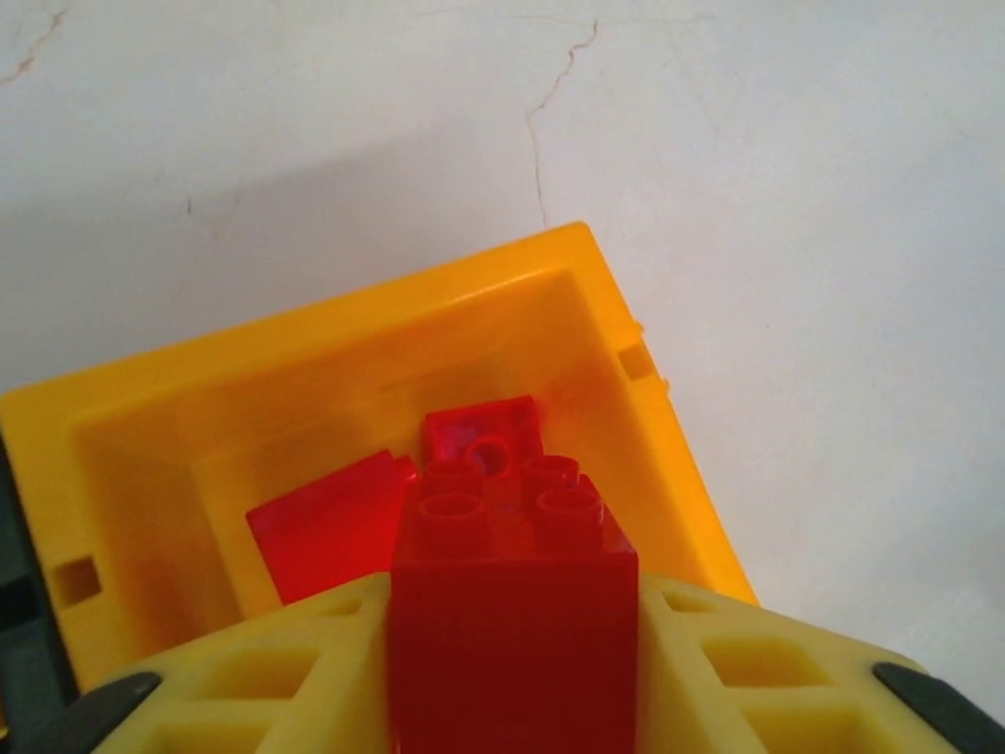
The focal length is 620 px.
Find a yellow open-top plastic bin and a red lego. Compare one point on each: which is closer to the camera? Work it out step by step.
Yellow open-top plastic bin: at (145, 454), depth ≈ 14.0 cm
Red lego: at (514, 608), depth ≈ 7.7 cm
Depths: 7.7 < 14.0
Closer to the camera: red lego
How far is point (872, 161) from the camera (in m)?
0.27
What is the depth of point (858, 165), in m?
0.27
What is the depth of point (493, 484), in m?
0.10
